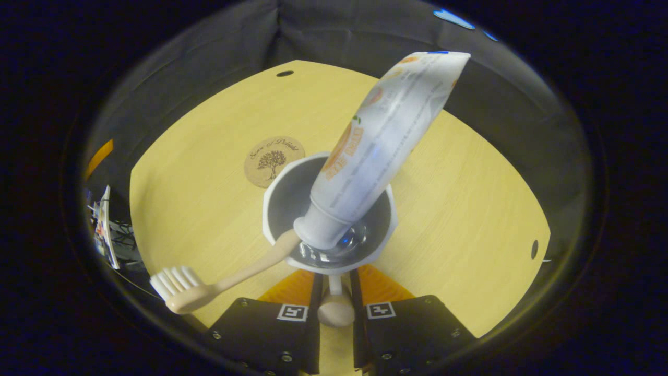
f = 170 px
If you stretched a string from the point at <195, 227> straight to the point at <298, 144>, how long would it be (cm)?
That's roughly 22.8 centimetres.

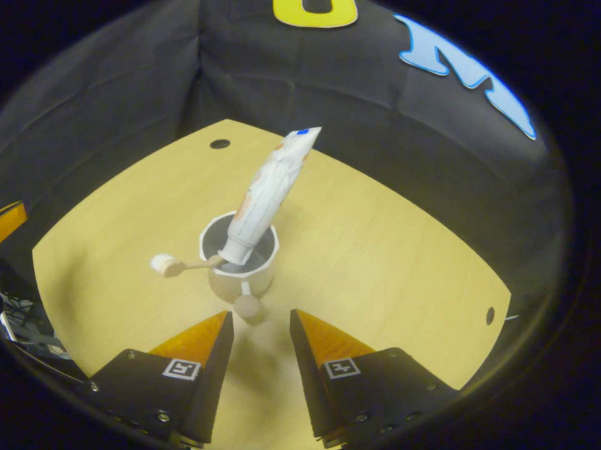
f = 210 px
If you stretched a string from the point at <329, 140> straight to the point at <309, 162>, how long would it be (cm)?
That's roughly 15.1 centimetres.

